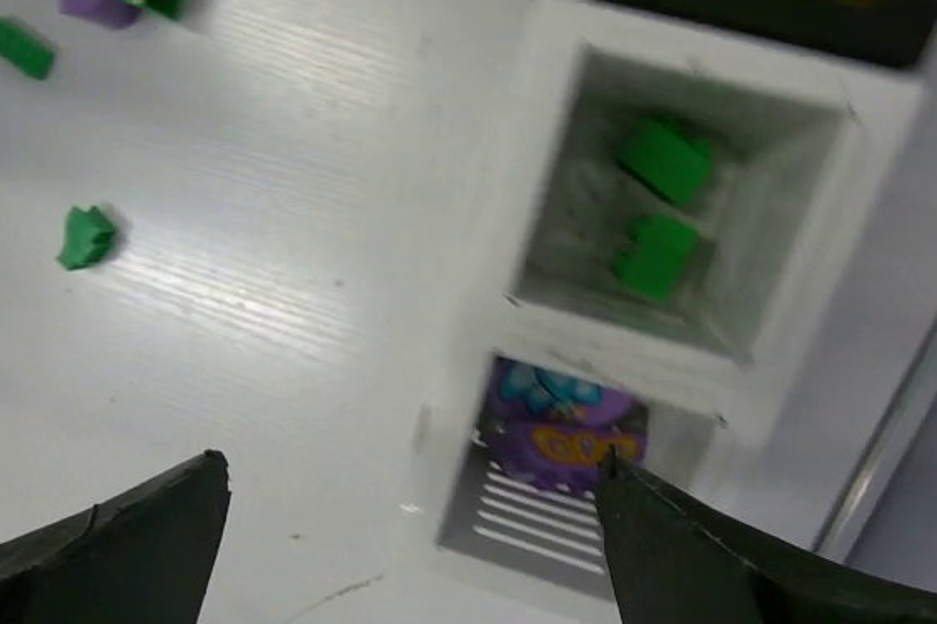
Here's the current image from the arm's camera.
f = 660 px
### Suppose the picture is shown in a mirror. Does the green block @ (x=649, y=265) then appear on the right?
no

### Tapping the green lego @ (x=10, y=39) on its right side as the camera sees it: will that move the green lego @ (x=10, y=39) away from the green block @ (x=649, y=265)?
yes

### To drag a selection box from the center of the green block @ (x=649, y=265) to the center of the green lego @ (x=10, y=39) in top-origin pixel coordinates, would the y displacement be positive or negative?
negative

